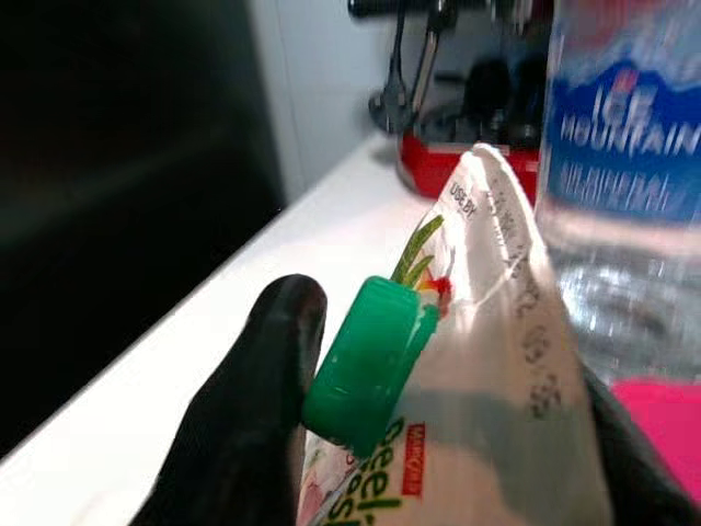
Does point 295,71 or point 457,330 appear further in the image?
point 295,71

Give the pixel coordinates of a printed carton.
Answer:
(497, 362)

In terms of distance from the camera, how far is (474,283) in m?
0.08

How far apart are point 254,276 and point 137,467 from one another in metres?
0.14

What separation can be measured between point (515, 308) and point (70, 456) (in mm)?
188

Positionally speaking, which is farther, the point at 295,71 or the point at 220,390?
the point at 295,71

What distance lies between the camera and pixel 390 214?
14.19 inches

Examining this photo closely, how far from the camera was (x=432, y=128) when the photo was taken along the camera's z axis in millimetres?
375

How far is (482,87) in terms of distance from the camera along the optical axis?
15.61 inches

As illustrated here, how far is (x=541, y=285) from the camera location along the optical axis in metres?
0.07

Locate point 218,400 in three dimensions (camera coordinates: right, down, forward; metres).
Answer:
(-0.019, 0.021, 0.064)

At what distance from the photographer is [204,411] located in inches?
2.50

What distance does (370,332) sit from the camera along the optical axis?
81 mm

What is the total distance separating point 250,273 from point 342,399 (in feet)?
0.76

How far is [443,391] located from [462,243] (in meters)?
0.03

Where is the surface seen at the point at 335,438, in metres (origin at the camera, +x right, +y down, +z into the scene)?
(-0.003, 0.031, 0.076)

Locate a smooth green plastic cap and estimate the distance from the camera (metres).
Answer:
[366, 368], 0.078 metres

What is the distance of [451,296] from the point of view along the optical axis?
0.284ft
